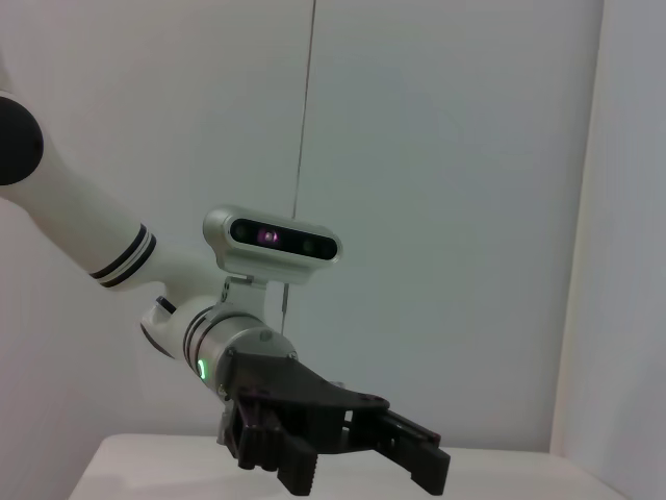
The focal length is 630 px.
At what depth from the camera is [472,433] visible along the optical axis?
82.4 cm

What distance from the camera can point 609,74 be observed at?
2.604 ft

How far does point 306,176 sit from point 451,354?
29.4 centimetres

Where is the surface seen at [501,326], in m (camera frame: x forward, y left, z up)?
(0.824, -0.210, -0.097)

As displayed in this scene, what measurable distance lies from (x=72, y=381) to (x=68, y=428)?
55 mm

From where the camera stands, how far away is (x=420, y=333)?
31.67 inches

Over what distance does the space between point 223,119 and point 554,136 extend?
42.1 cm

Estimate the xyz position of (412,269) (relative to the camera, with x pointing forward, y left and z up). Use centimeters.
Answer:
(79.8, -9.2, -2.2)

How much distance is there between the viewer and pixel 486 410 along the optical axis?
0.827 meters

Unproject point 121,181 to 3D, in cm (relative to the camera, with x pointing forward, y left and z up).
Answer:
(73.1, 25.2, 8.1)

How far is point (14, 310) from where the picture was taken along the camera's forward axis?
0.722m

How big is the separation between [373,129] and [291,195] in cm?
13.0

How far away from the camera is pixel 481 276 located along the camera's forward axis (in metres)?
0.815

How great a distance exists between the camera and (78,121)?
0.719 m

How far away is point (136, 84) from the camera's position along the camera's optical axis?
28.74 inches

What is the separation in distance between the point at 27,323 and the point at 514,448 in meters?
0.620

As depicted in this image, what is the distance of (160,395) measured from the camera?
755 millimetres

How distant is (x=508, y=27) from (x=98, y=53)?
494 millimetres
